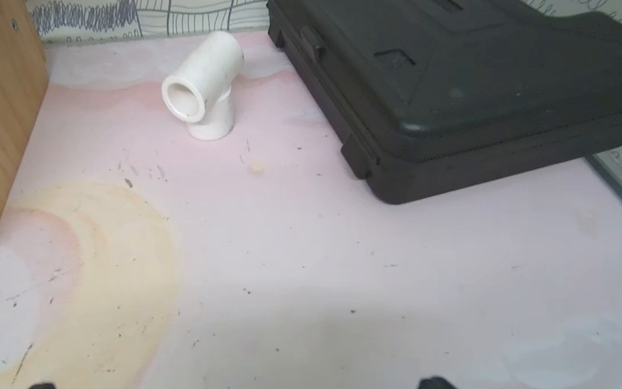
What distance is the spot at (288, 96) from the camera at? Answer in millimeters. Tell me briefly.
The spot at (288, 96) sits 324 mm from the camera.
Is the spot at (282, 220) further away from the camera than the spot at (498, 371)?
Yes
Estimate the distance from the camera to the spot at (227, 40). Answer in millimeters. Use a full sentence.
From the lens, the spot at (227, 40) is about 264 mm away.
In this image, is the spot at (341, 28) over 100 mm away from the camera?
Yes
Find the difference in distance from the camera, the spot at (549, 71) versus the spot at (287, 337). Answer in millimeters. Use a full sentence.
From the viewpoint, the spot at (549, 71) is farther than the spot at (287, 337) by approximately 50 mm.
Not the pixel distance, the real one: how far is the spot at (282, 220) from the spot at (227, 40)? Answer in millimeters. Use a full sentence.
Going straight from the spot at (282, 220) to the spot at (227, 40) covers 127 mm.
